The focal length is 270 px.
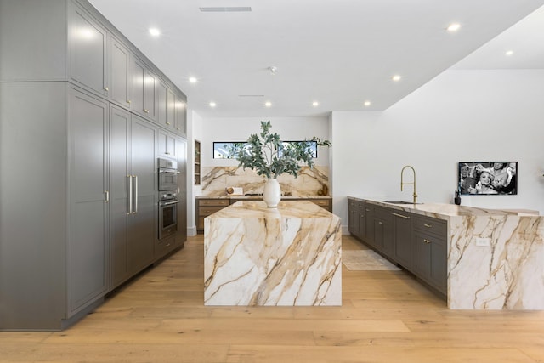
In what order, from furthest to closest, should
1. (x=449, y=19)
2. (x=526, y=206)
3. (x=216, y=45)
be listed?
(x=526, y=206) > (x=216, y=45) > (x=449, y=19)

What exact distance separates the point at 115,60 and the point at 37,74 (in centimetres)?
79

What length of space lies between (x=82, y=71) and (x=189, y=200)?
143 inches

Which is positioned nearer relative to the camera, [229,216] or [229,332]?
[229,332]

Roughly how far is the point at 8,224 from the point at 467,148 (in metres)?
7.14

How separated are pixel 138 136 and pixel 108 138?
0.56 m

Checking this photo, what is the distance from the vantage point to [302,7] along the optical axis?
7.66ft

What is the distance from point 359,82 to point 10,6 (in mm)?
3901

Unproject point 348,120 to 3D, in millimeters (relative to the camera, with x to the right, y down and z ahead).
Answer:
(1631, -1312, 5793)

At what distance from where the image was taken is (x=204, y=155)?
632 centimetres

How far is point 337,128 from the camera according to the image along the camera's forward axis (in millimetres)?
5781

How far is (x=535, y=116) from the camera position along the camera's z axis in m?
5.59

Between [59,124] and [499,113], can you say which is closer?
[59,124]

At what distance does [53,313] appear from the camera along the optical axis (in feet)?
6.72

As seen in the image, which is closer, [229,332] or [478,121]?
[229,332]

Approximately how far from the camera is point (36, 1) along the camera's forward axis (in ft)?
6.72

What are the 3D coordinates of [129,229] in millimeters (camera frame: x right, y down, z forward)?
(-1534, 522, 2910)

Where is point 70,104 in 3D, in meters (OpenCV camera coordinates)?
(-1.54, -0.59, 2.07)

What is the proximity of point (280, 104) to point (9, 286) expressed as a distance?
178 inches

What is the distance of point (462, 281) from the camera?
243cm

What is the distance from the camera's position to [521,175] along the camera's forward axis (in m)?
5.58

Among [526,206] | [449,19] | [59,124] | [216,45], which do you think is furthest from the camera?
[526,206]

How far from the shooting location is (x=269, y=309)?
2.42 meters
